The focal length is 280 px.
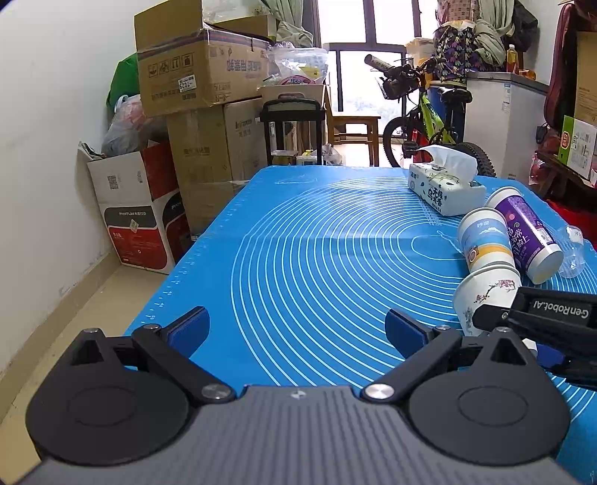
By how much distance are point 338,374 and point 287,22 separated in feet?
6.269

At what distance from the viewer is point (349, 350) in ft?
0.702

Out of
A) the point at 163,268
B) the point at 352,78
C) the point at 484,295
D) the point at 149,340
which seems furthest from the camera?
the point at 352,78

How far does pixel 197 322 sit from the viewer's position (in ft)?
0.385

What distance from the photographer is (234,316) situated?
25.3cm

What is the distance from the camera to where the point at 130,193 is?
879 millimetres

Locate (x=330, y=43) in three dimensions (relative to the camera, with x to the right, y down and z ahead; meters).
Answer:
(0.325, -2.103, 2.369)

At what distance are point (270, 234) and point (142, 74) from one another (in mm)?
699

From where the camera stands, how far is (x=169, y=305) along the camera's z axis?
0.876 ft

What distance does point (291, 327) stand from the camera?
0.239 metres

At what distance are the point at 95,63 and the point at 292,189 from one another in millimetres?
1106

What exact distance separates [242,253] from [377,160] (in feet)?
5.788

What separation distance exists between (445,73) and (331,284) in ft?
6.583

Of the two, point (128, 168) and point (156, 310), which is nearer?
point (156, 310)

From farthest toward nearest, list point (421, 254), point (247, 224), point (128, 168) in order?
point (128, 168)
point (247, 224)
point (421, 254)

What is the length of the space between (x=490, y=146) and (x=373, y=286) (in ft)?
5.012

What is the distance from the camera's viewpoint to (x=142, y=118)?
805 millimetres

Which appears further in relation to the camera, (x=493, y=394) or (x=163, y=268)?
(x=163, y=268)

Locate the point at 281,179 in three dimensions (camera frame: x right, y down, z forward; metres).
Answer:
(-0.038, -0.133, 0.569)

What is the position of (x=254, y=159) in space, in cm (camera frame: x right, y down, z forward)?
(-15.5, -28.7, 92.0)

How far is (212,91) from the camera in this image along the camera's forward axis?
63.9cm

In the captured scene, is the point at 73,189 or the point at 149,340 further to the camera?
the point at 73,189

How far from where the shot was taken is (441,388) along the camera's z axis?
0.178 ft
